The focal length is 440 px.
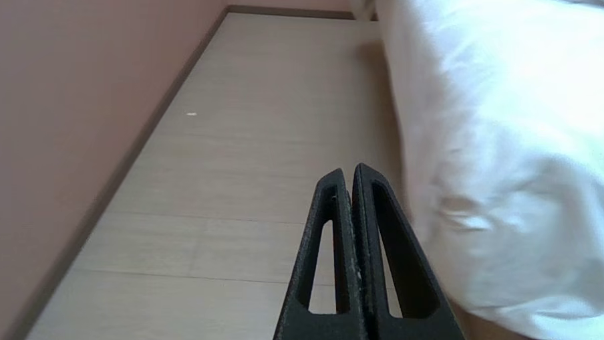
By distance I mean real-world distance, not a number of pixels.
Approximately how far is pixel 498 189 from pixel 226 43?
1.844 metres

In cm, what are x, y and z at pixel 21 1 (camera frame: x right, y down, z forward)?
(-49.9, -29.7, 80.0)

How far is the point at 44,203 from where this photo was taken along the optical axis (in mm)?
871

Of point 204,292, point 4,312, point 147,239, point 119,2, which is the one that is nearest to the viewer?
point 4,312

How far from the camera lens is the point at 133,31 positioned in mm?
1264

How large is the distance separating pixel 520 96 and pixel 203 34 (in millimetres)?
1766

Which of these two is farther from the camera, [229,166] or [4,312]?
[229,166]

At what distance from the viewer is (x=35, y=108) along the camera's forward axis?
84.4 centimetres

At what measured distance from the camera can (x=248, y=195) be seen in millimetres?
1181

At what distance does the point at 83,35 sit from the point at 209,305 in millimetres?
661

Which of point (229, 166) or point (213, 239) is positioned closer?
point (213, 239)

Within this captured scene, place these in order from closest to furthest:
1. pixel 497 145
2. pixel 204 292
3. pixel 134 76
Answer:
1. pixel 497 145
2. pixel 204 292
3. pixel 134 76

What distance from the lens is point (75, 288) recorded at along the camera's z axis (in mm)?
906

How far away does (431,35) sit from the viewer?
0.672 metres

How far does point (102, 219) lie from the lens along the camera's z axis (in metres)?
1.080

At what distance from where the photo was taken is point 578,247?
0.436 m

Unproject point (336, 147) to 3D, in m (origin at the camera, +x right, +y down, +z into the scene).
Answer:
(0.107, -0.069, 1.387)

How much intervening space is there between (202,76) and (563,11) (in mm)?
1372

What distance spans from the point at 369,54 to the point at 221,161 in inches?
41.46

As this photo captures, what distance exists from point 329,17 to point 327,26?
167 millimetres

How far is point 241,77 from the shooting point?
1.791m

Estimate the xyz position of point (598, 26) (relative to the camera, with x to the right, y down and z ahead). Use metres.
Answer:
(0.412, -0.199, 0.608)
